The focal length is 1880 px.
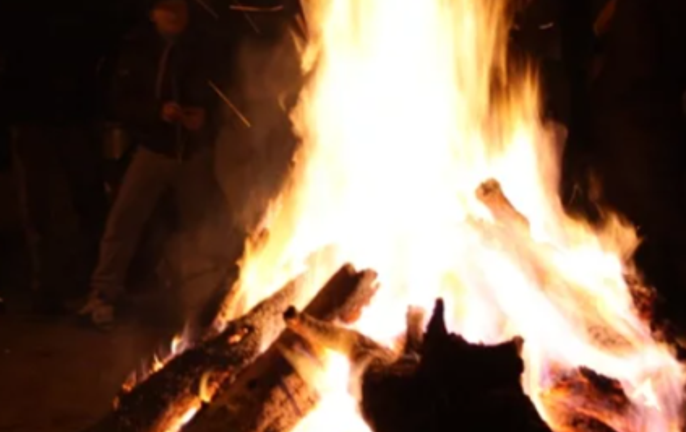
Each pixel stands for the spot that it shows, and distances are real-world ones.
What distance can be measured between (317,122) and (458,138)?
634 millimetres

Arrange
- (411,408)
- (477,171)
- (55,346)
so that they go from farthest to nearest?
(55,346) > (477,171) > (411,408)

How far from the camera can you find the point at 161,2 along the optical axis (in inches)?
377

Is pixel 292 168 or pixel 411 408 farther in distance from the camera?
pixel 292 168

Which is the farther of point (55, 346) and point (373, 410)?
point (55, 346)

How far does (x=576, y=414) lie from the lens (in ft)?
20.5

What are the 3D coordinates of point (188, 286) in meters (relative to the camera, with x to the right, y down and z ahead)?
(-0.83, 0.38, 10.09)

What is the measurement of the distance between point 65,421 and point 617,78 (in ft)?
11.2

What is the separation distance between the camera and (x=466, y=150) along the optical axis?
24.8 ft

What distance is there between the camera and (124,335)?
9.62 m

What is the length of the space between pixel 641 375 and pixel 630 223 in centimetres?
290

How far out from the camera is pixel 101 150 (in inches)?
415

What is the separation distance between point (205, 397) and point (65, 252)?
511 centimetres

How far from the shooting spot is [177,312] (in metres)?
10.1

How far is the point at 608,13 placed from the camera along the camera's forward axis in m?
9.68

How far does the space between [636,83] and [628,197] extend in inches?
23.2

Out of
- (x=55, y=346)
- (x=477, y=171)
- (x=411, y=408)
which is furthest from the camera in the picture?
(x=55, y=346)

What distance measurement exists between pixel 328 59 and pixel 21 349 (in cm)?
251

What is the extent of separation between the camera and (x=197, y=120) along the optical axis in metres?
9.50

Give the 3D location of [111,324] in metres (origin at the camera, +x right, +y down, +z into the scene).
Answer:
(-1.21, 0.56, 9.79)

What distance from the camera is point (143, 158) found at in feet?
31.6

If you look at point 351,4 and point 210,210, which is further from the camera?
point 210,210

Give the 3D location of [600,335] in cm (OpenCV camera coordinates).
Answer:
(92, 43, 686)
